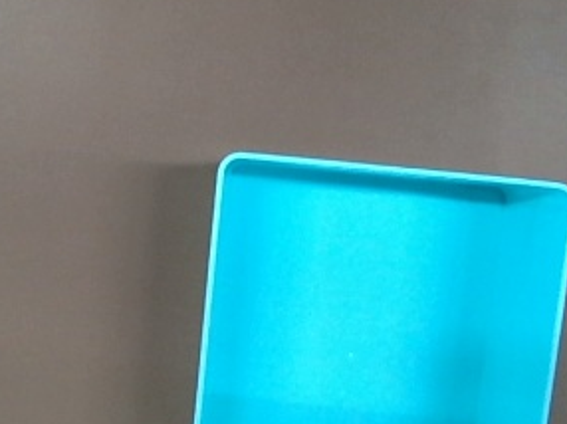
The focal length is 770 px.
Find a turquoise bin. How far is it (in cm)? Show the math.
Position in the image: (385, 300)
Edge pixels: (200, 374), (547, 408)
Size in pixels = sqrt((547 - 200)^2 + (408 - 374)^2) = 349 px
Physical size ≈ 25.8 cm
Depth = focal length * physical size / size in pixels = 770 * 25.8 / 349 = 56.9 cm
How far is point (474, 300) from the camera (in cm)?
61.1
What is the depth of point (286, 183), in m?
0.607
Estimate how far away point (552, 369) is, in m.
0.530
